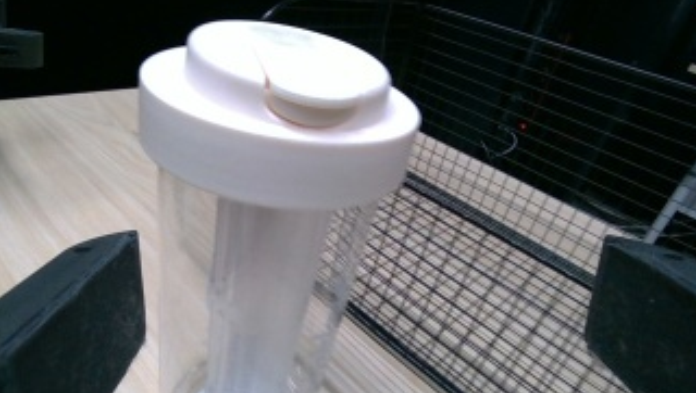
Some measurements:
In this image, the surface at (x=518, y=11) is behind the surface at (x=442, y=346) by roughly 1231 mm.
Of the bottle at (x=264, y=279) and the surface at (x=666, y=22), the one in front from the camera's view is the bottle at (x=264, y=279).
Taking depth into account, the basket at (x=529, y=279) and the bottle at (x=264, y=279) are 305 mm apart.
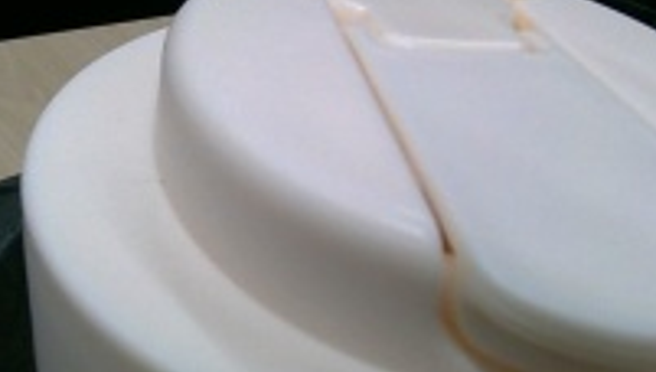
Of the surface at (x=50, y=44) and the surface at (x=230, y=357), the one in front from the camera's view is the surface at (x=230, y=357).
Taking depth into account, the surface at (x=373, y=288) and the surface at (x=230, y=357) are 12 mm apart.
